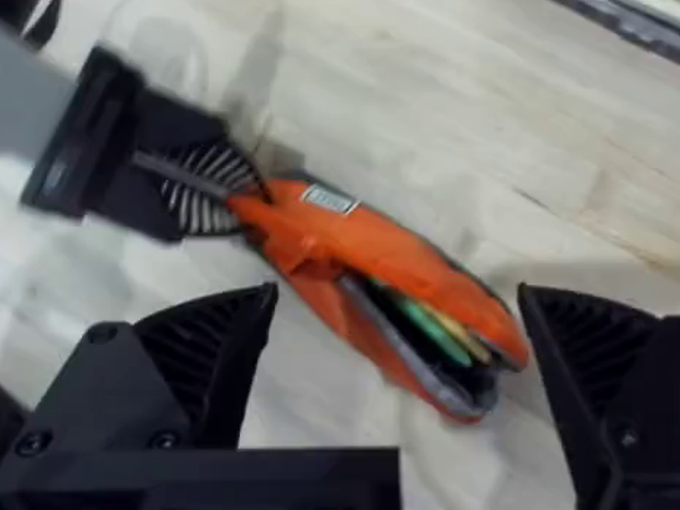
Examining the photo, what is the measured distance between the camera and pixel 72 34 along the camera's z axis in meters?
0.512

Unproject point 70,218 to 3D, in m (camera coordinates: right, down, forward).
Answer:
(-0.146, -0.020, 0.308)

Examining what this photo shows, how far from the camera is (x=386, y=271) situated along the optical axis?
12.32 inches

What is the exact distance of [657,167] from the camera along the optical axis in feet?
1.196

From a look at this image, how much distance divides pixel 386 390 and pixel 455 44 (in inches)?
10.84

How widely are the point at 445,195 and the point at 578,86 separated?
12.8cm

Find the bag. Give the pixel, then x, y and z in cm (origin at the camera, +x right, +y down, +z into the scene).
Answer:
(342, 249), at (0.2, -0.4, 31.9)

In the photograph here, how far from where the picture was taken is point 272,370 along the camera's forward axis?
17.17 inches

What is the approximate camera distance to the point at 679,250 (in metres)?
0.358

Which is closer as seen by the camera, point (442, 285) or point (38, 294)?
point (442, 285)

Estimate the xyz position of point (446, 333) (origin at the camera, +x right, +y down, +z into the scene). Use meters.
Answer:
(0.067, 0.050, 0.333)

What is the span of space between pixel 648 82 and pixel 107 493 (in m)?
0.414

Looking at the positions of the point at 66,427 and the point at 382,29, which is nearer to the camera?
the point at 66,427

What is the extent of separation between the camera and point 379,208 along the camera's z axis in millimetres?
419

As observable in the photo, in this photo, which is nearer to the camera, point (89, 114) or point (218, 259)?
point (89, 114)

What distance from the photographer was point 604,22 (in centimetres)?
37.5

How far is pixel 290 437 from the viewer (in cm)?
42.9

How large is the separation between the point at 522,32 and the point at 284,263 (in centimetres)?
25.3
